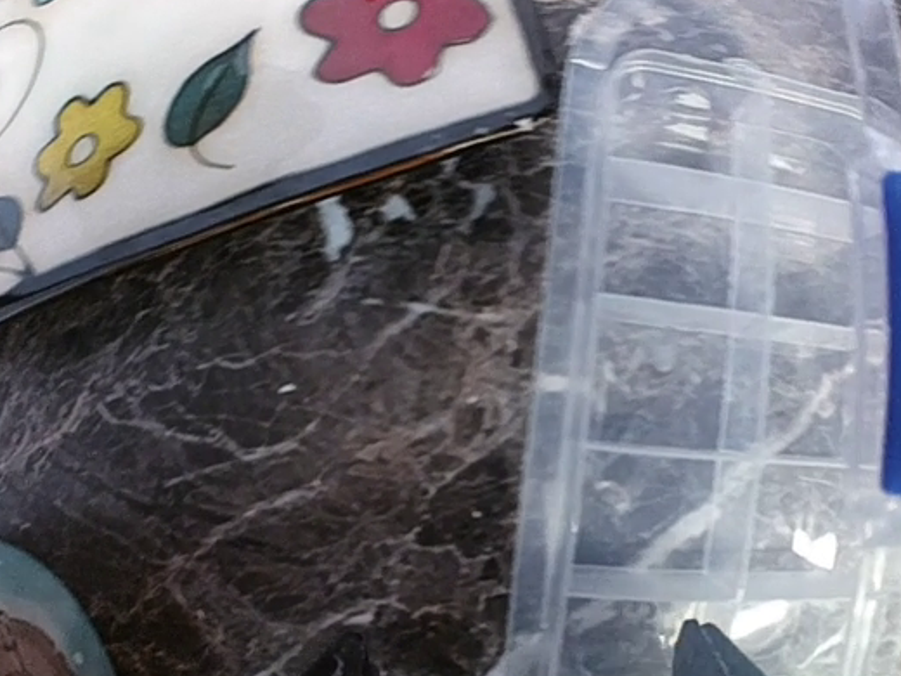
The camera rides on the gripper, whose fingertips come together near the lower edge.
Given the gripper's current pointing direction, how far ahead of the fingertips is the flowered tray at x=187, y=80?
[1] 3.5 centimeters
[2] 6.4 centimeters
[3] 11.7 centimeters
[2]
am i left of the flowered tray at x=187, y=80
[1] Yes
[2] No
[2]
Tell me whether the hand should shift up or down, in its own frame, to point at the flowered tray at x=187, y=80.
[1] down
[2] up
[2]
